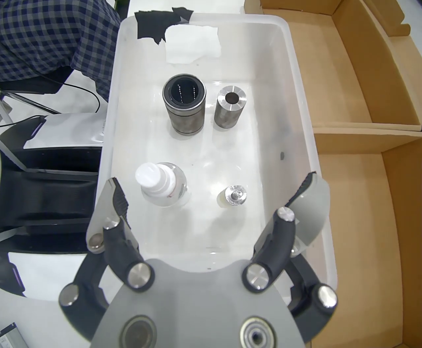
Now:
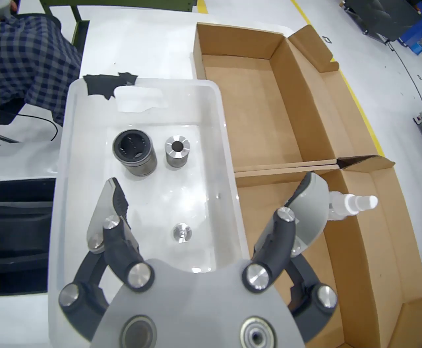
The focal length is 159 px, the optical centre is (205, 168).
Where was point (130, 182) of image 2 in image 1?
[175, 141]
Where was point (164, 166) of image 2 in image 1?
[212, 127]
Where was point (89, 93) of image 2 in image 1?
[138, 36]
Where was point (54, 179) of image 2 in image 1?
[98, 147]
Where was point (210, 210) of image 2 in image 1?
[262, 178]
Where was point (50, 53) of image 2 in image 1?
[95, 13]
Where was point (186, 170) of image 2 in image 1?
[236, 132]
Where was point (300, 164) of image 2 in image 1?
[382, 126]
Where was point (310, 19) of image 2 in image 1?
out of view
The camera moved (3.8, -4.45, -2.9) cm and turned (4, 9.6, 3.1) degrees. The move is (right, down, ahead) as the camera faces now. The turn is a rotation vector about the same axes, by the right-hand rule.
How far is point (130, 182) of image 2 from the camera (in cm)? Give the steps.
Match in image 1: (175, 141)
Lens distortion: small
With the camera's turn undone = (175, 141) rotated by (-4, -9.6, -3.1) degrees = (145, 154)
Parallax in y = 154 − 182 = -28 px
Pixels from centre = 154 − 168 = -14 px
Depth = (focal length × move down − pixels from centre × move ahead) ÷ parallax = (159 × (-4.45) − (-14) × (-2.9)) ÷ (-28) = (-707.55 − 40.6) ÷ (-28) = -748.15 ÷ (-28) = 26.7 cm
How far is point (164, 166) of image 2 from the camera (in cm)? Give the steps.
Match in image 1: (212, 127)
Lens distortion: small
With the camera's turn undone = (212, 127) rotated by (-4, -9.6, -3.1) degrees = (183, 139)
Parallax in y = 139 − 166 = -27 px
Pixels from centre = 139 − 168 = -29 px
Depth = (focal length × move down − pixels from centre × move ahead) ÷ parallax = (159 × (-4.45) − (-29) × (-2.9)) ÷ (-27) = (-707.55 − 84.1) ÷ (-27) = -791.65 ÷ (-27) = 29.3 cm
